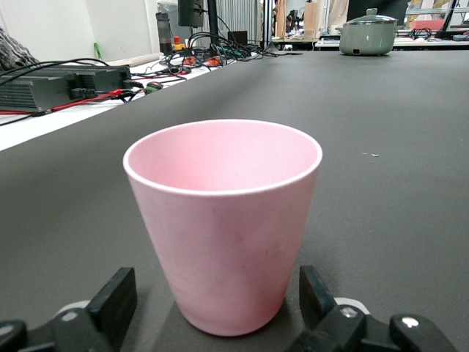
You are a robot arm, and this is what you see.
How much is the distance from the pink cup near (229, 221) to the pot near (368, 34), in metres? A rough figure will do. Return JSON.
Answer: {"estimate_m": 1.48}
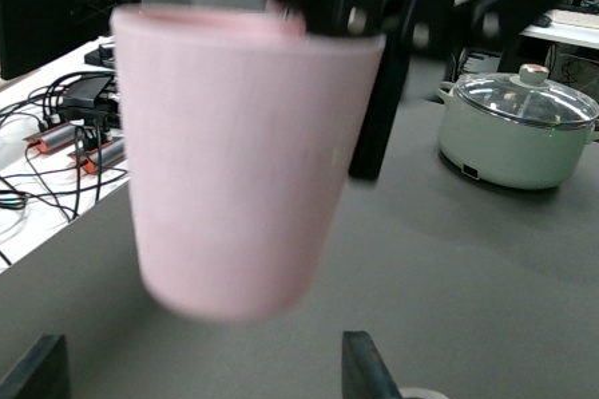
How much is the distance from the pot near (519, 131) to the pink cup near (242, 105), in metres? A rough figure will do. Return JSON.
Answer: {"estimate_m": 0.85}
